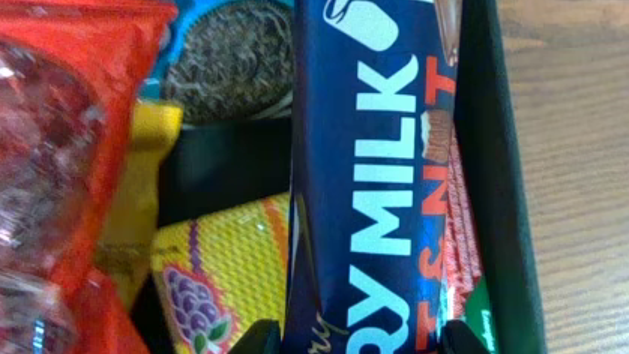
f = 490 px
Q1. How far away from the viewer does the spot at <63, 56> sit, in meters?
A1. 0.109 m.

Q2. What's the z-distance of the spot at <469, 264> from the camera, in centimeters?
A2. 11.8 cm.

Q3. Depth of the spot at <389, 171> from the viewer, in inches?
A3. 2.9 in.

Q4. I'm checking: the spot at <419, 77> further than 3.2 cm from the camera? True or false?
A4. True.

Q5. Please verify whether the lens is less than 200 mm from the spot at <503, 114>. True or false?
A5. True.

